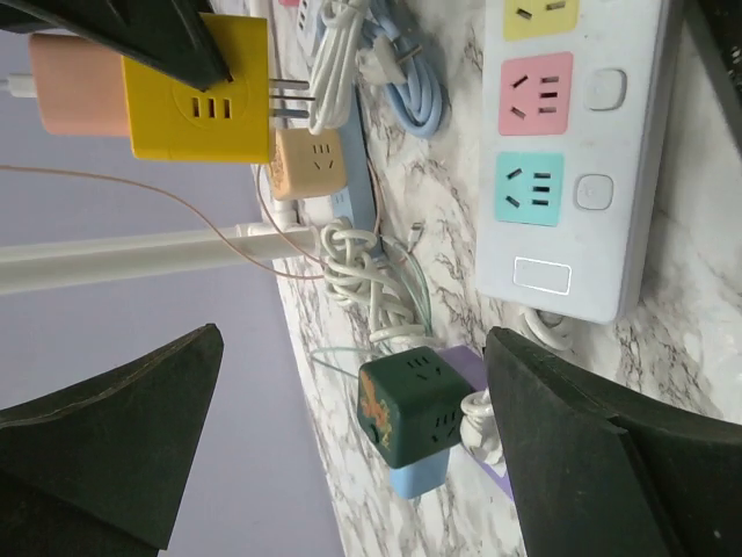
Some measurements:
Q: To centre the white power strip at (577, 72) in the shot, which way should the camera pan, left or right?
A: right
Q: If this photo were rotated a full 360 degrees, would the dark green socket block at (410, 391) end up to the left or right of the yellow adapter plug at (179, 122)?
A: right
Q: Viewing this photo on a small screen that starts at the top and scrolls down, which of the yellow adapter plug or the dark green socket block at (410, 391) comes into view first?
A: the yellow adapter plug
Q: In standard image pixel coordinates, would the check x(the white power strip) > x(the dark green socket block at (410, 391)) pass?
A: yes
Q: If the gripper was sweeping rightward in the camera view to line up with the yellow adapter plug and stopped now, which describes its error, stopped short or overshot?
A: overshot
